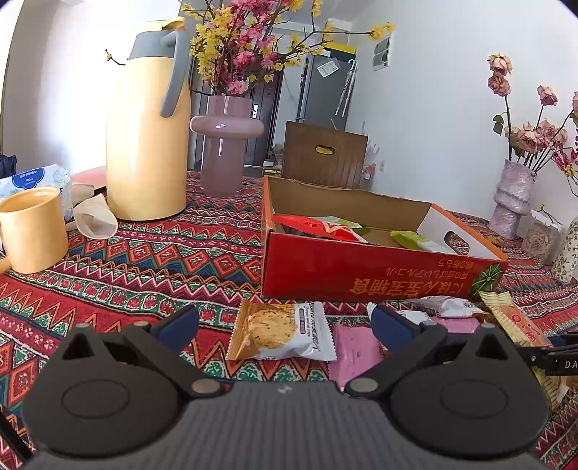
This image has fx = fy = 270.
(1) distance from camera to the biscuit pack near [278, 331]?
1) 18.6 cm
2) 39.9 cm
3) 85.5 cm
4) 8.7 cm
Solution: 1
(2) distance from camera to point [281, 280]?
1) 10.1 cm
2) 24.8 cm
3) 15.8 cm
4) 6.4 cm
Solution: 2
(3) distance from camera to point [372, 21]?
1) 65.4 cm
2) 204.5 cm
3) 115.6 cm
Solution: 2
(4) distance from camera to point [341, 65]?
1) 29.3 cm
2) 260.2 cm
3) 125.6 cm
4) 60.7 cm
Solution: 2
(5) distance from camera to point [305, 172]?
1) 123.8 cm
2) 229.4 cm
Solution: 1
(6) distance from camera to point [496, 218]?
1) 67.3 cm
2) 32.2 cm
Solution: 1
